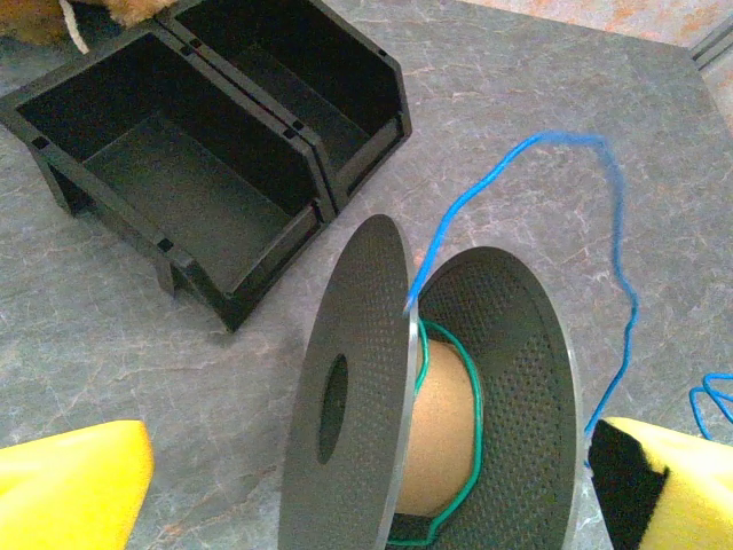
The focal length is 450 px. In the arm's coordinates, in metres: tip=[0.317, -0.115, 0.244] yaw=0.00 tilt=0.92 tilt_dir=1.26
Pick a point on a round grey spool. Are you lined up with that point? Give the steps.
Round grey spool: pixel (347, 446)
Where the gripper would land if lowered straight down: (240, 461)
Gap right in the image ~ 0.027 m
Gap up in the image ~ 0.003 m
Image right, in the arm's axes = (cos(yaw), sin(yaw)) = (cos(0.00), sin(0.00)) = (1.000, 0.000)
Image up, in the arm's axes = (-sin(yaw), cos(yaw)) = (0.000, 1.000)
Move = gap right * image right + gap up * image up = 0.027 * (1.000, 0.000) + 0.003 * (0.000, 1.000) = (0.027, 0.003) m
New position = tip + move = (0.317, -0.115) + (0.027, 0.003) = (0.344, -0.112) m
Length of the move = sqrt(0.027**2 + 0.003**2) = 0.027 m
Lined up (within 0.02 m)? 0.027 >= 0.02, so no
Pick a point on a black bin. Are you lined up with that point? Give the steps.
Black bin: pixel (291, 54)
Where the gripper would land if lowered straight down: (240, 461)
Gap right in the image ~ 0.009 m
Gap up in the image ~ 0.342 m
Image right, in the arm's axes = (cos(yaw), sin(yaw)) = (cos(0.00), sin(0.00)) = (1.000, 0.000)
Image up, in the arm's axes = (-sin(yaw), cos(yaw)) = (0.000, 1.000)
Move = gap right * image right + gap up * image up = 0.009 * (1.000, 0.000) + 0.342 * (0.000, 1.000) = (0.009, 0.342) m
New position = tip + move = (0.317, -0.115) + (0.009, 0.342) = (0.326, 0.227) m
Length of the move = sqrt(0.009**2 + 0.342**2) = 0.342 m
Lined up (within 0.02 m)? 0.342 >= 0.02, so no
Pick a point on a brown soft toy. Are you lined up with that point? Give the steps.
Brown soft toy: pixel (34, 22)
Where the gripper would land if lowered straight down: (240, 461)
Gap right in the image ~ -0.175 m
Gap up in the image ~ 0.288 m
Image right, in the arm's axes = (cos(yaw), sin(yaw)) = (cos(0.00), sin(0.00)) = (1.000, 0.000)
Image up, in the arm's axes = (-sin(yaw), cos(yaw)) = (0.000, 1.000)
Move = gap right * image right + gap up * image up = -0.175 * (1.000, 0.000) + 0.288 * (0.000, 1.000) = (-0.175, 0.288) m
New position = tip + move = (0.317, -0.115) + (-0.175, 0.288) = (0.142, 0.173) m
Length of the move = sqrt((-0.175)**2 + 0.288**2) = 0.337 m
Lined up (within 0.02 m)? 0.337 >= 0.02, so no
